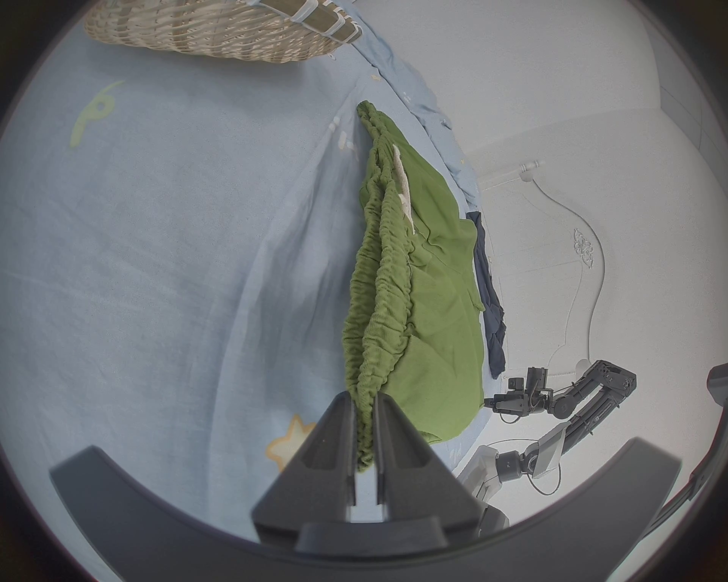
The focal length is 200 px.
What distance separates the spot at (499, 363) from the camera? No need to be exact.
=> 56 cm.
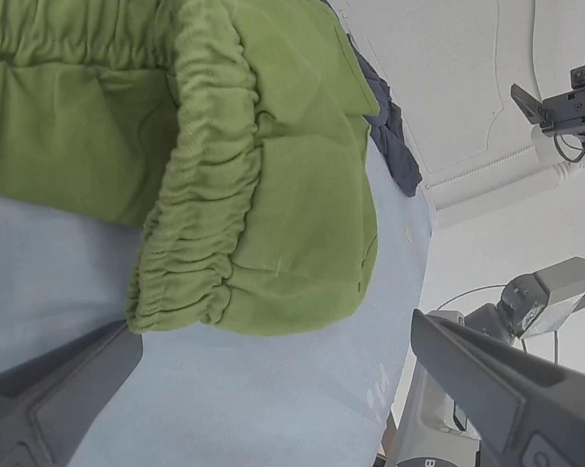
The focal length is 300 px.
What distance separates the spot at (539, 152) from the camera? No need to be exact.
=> 71 cm.
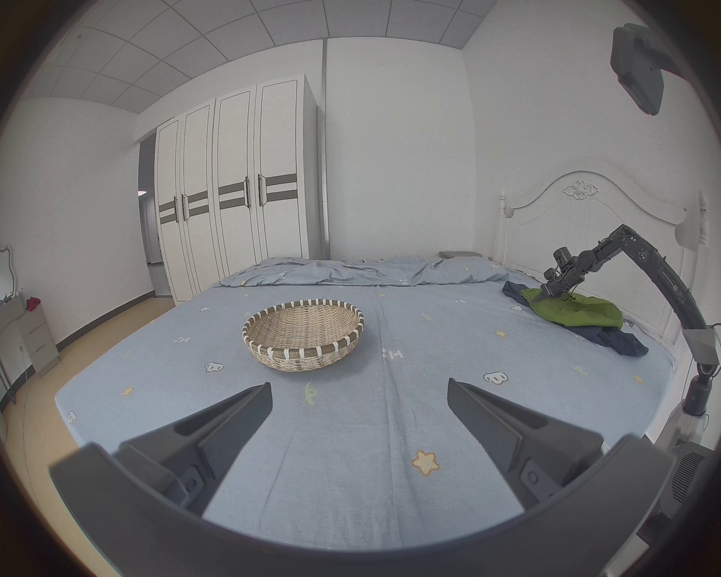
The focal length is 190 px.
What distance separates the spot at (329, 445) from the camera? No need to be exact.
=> 23 cm.
